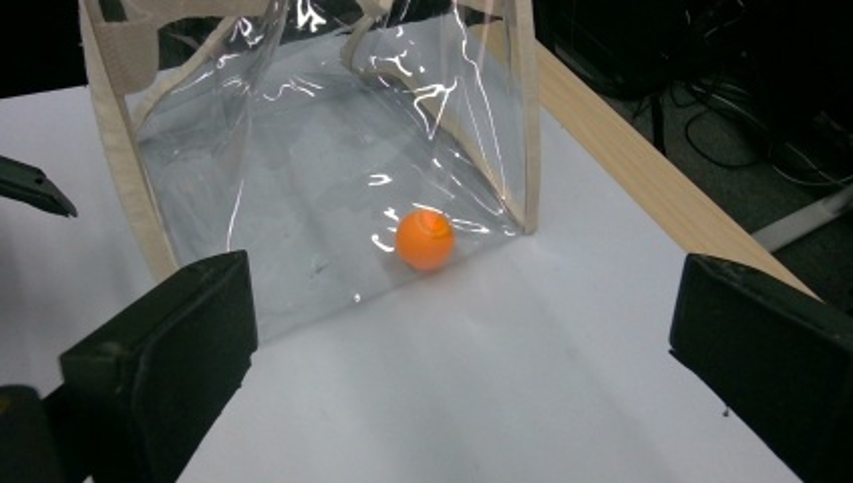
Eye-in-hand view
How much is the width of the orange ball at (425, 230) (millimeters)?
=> 38 millimeters
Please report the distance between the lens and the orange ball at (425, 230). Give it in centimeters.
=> 28.6 centimeters
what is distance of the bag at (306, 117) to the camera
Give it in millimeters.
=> 380 millimeters
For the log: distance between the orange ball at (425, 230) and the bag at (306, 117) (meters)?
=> 0.172 meters
